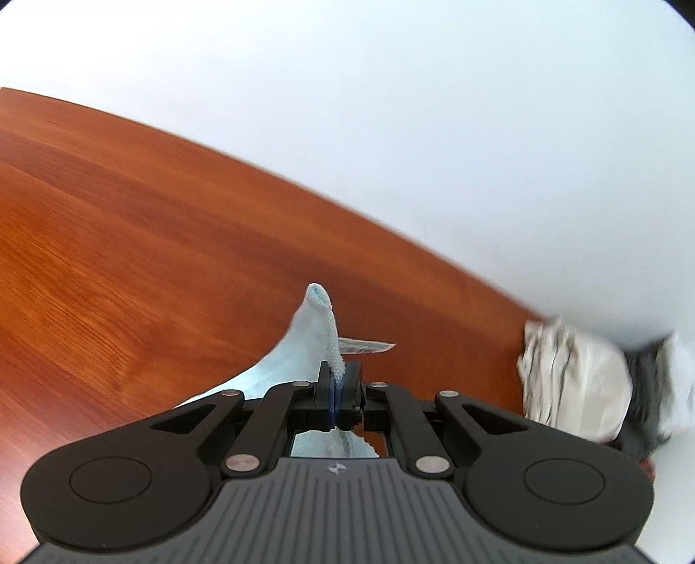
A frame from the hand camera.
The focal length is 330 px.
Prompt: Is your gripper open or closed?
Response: The gripper is closed, with its fingers brought together at the cloth.

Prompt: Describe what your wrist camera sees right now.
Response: A reddish-brown wooden surface fills the left and middle of the view, with a plain white area beyond it. A pale blue cloth lies on the wood at the gripper's fingertips, with part of it sticking up. On the right are some bundles of fabric, one cream and others darker or white.

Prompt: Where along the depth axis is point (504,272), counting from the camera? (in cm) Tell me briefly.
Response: Looking through the camera, point (504,272) is about 46.2 centimetres away.

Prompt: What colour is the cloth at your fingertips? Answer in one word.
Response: Blue

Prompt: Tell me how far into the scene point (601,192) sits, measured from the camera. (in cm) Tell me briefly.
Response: The depth of point (601,192) is 29.1 centimetres.

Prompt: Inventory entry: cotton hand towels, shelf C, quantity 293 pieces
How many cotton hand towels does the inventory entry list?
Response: The entry lists 293 pieces.

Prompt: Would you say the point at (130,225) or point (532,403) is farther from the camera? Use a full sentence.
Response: Seen from the camera, of the point at (130,225) and point (532,403) the further one is point (532,403).

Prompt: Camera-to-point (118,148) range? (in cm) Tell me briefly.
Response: The distance from the camera to point (118,148) is 32.9 centimetres.

